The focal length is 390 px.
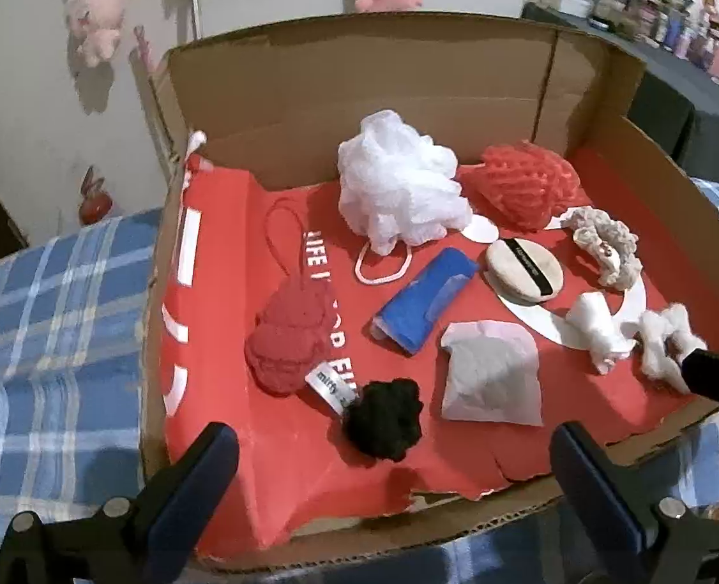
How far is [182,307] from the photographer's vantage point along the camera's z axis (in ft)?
0.649

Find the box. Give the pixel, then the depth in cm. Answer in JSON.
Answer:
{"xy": [368, 82], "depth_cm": 24.9}

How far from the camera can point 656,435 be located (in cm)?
14.8

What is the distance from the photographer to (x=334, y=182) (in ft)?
1.024

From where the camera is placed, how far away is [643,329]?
20.2 centimetres

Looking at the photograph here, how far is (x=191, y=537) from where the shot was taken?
0.073 metres

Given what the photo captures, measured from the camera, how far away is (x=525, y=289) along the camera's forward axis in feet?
0.735

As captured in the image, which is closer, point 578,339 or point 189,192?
point 578,339

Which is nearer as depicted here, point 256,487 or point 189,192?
point 256,487

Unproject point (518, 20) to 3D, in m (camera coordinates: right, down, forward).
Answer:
(0.109, -0.200, 0.217)

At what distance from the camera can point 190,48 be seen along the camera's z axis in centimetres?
20.0

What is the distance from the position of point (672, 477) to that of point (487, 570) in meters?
0.125

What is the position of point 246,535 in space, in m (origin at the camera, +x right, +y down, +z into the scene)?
(-0.053, 0.107, 0.146)

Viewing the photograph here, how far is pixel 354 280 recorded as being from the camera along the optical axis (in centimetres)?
24.9

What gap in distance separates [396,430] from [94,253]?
294mm

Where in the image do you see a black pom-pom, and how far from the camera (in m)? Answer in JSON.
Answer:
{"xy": [384, 425], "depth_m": 0.155}

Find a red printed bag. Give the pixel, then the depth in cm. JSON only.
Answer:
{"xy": [213, 280], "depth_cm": 21.8}

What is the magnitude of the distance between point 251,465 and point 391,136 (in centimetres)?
19.3

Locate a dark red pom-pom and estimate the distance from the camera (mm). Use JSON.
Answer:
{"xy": [289, 340], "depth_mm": 191}

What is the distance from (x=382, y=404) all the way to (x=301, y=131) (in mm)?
206

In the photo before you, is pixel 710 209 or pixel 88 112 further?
pixel 88 112
